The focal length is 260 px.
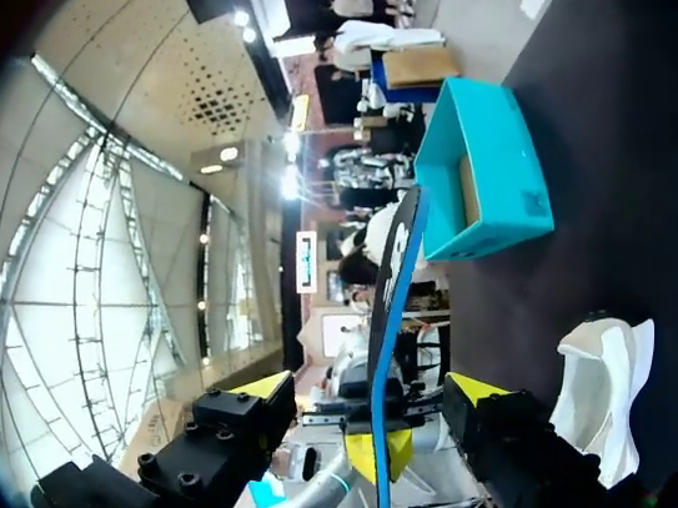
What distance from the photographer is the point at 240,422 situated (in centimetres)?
7.0

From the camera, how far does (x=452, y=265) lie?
0.831m

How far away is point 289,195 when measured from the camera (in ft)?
22.048

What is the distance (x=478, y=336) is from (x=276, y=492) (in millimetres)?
1476

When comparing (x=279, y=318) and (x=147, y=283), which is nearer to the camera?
(x=147, y=283)

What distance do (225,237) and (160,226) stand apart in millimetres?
1826

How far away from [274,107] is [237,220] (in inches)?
120.95

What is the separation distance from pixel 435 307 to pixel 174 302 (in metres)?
5.155

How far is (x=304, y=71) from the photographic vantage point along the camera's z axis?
5395mm

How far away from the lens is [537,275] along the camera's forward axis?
1.180 ft

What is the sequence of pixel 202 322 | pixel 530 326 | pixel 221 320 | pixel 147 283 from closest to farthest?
pixel 530 326, pixel 147 283, pixel 202 322, pixel 221 320

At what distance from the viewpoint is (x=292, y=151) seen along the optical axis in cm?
617.7

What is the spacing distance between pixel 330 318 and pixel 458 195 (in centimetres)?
618.0

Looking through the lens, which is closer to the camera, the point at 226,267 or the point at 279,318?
the point at 226,267

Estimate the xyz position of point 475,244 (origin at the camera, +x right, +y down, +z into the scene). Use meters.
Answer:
(0.251, -0.023, 0.442)

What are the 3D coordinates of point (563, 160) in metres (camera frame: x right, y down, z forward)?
(0.324, -0.153, 0.266)

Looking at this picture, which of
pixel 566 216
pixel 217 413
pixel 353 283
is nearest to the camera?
pixel 217 413

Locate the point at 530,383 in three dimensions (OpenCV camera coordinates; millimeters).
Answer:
(351, 236, 348)

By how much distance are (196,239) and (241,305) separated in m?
2.090

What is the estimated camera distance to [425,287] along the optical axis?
2.767m

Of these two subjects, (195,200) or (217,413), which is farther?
(195,200)

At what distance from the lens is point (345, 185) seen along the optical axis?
4883 millimetres

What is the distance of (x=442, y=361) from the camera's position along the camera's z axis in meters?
1.301
